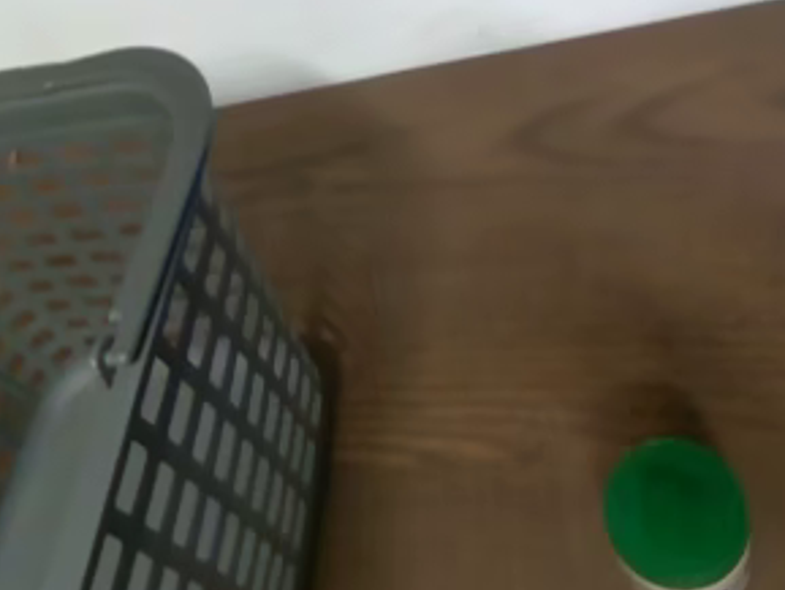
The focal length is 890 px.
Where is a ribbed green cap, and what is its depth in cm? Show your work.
Position in the image: (674, 493)
Edges: (676, 439), (676, 588)
Span in the image = 588 - 439 = 149 px
Actual span ≈ 6.8 cm
Distance from the camera = focal length * actual span / span in the image = 890 * 6.8 / 149 = 40.6 cm
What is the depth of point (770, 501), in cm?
47.4
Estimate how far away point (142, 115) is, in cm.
43.5
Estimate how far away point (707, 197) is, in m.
0.60
